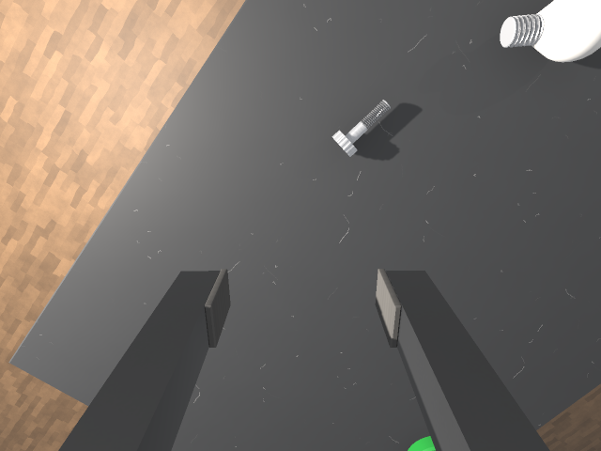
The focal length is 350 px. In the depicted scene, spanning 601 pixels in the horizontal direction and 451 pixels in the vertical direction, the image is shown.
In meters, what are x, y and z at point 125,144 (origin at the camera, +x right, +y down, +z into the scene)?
(-0.583, -0.270, 1.173)

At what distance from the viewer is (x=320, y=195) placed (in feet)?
1.330

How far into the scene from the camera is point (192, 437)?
52.8 cm

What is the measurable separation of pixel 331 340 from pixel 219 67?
35.7cm

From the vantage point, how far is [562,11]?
0.992 feet

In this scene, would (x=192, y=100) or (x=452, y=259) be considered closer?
(x=192, y=100)

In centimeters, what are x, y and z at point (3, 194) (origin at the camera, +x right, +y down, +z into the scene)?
(-104.0, -10.7, 123.3)

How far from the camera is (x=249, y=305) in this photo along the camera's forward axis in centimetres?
45.4

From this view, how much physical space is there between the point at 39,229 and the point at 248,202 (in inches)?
48.71

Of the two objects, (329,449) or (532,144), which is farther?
(329,449)

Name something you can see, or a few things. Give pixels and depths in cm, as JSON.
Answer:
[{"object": "bolt", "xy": [360, 129], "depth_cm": 36.1}, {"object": "bulb", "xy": [557, 30], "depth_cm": 30.7}]

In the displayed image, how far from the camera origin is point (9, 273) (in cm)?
133.4

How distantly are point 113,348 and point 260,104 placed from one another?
0.376 metres

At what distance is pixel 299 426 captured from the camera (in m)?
0.520

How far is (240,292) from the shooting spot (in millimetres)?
447

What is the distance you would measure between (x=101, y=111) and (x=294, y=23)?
3.378ft

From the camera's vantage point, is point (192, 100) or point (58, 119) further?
point (58, 119)

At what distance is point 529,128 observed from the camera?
0.379 metres
